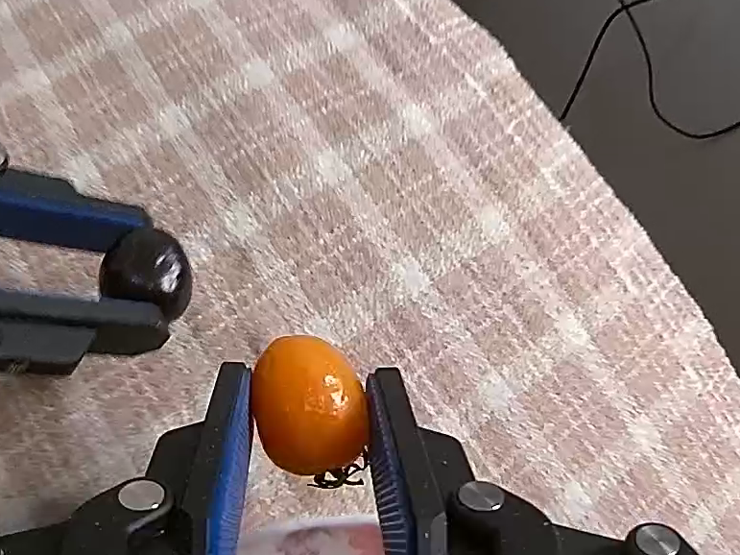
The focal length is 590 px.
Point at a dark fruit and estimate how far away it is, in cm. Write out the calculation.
Pixel: (145, 274)
Edge pixels: (106, 251), (191, 288)
Size in the image = sqrt((191 - 106)^2 + (288 - 251)^2) = 93 px
Actual size ≈ 2.3 cm
Depth = focal length * actual size / size in the image = 590 * 2.3 / 93 = 14.6 cm
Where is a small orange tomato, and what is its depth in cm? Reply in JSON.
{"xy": [308, 404], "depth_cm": 10.8}
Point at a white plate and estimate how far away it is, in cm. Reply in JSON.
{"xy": [318, 541], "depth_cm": 13.4}
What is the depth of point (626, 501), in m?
0.17
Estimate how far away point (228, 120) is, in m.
0.21
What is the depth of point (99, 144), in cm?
20.6
